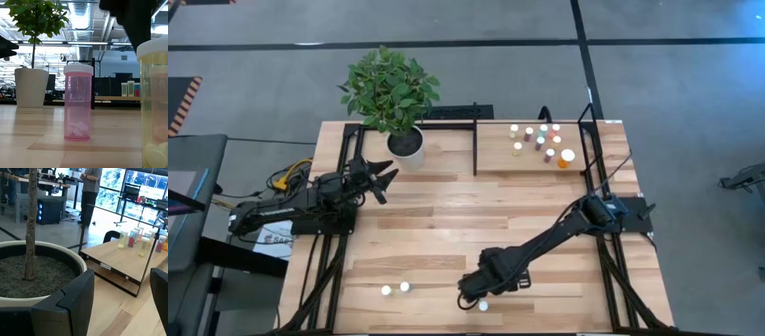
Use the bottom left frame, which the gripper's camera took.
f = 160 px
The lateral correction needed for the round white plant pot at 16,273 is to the left.
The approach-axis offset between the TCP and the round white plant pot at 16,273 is 7.0 centimetres.
